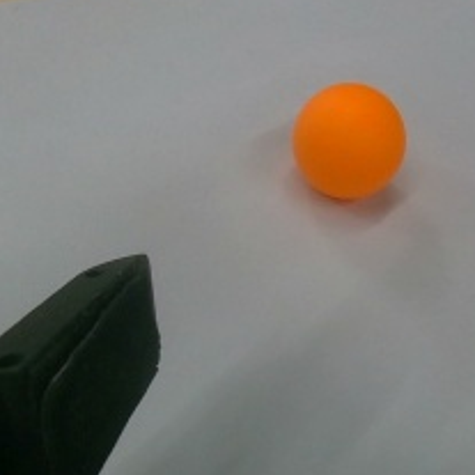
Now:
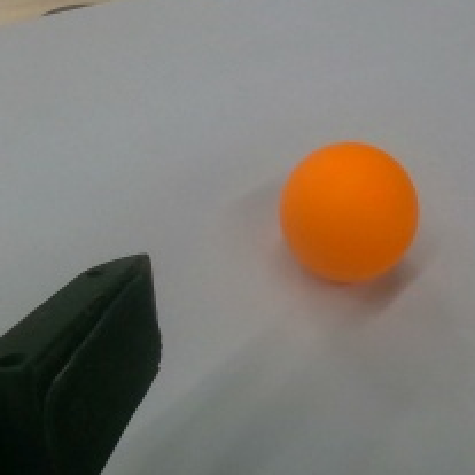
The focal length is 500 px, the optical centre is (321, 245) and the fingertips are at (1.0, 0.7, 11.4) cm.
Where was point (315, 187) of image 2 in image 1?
[321, 121]
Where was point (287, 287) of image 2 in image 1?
[297, 208]
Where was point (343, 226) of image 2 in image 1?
[345, 147]
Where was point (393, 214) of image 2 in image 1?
[386, 142]
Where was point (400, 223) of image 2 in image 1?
[392, 149]
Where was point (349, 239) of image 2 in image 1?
[351, 159]
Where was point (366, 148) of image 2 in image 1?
[362, 87]
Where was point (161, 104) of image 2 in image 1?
[176, 66]
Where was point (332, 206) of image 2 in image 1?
[337, 132]
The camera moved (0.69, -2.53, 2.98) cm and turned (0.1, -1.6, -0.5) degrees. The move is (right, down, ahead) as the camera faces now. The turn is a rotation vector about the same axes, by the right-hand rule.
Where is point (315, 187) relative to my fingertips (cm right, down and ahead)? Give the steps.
In image 1: (321, 121)
Lens distortion: small
Without the rotation = (321, 121) rotated by (-0.1, 1.6, 0.5) degrees = (336, 122)
Parallax in y = 122 - 187 = -65 px
Pixels from centre = 122 - 245 = -123 px
Depth = (focal length · move down - pixels from centre · move ahead) / parallax = (500 · (-2.53) - (-123) · 2.98) / (-65) = (-1265 - (-366.54)) / (-65) = -898.46 / (-65) = 13.8 cm
Right of the camera = (x - centre x) · depth / focal length = (315 - 321) · 13.8 / 500 = -0.2 cm
Down from the camera = (y - centre y) · depth / focal length = (187 - 245) · 13.8 / 500 = -1.6 cm
Offset = (right, down, depth) - fingertips = (-0.2, -1.6, 13.8) - (1.0, 0.7, 11.4) = (-1.2, -2.3, 2.4) cm
Between the fingers? no
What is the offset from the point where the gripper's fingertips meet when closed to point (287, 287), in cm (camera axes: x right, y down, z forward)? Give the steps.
In image 1: (297, 208)
Lens distortion: small
Without the rotation = (297, 208) rotated by (-0.1, 1.6, 0.5) degrees = (311, 209)
Parallax in y = 209 - 287 = -78 px
Pixels from centre = 209 - 245 = -36 px
Depth = (focal length · move down - pixels from centre · move ahead) / parallax = (500 · (-2.53) - (-36) · 2.98) / (-78) = (-1265 - (-107.28)) / (-78) = -1157.72 / (-78) = 14.8 cm
Right of the camera = (x - centre x) · depth / focal length = (287 - 321) · 14.8 / 500 = -1.0 cm
Down from the camera = (y - centre y) · depth / focal length = (287 - 245) · 14.8 / 500 = 1.2 cm
Offset = (right, down, depth) - fingertips = (-1.0, 1.2, 14.8) - (1.0, 0.7, 11.4) = (-2.0, 0.5, 3.4) cm
Between the fingers? no
